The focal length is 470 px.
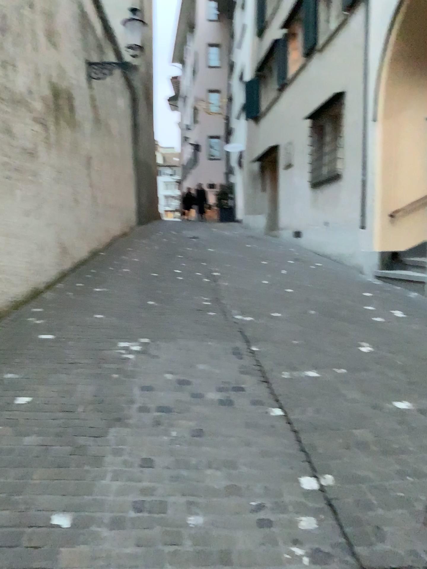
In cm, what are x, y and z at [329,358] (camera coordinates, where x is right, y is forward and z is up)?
(102, 412, -70)

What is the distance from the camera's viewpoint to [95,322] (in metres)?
4.84

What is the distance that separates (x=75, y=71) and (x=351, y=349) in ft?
10.8

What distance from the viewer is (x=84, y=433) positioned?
2.73 meters

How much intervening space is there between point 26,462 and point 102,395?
861 mm

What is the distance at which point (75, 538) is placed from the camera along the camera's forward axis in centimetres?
191

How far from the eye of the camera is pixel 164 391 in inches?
133

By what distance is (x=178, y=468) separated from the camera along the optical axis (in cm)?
244

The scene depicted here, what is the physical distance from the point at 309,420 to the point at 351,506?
2.80ft

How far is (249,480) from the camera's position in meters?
2.38

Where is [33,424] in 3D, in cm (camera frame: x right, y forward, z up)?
(-106, 281, -87)

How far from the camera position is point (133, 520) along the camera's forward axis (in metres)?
2.04

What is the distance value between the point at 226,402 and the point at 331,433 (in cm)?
74

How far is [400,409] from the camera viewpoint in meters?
3.16

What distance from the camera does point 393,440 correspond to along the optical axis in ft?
9.13

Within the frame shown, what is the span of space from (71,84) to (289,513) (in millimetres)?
2192

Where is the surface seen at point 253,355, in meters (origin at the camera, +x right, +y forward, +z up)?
(0.36, 4.18, -0.68)

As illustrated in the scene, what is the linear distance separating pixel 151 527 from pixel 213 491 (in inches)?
14.9
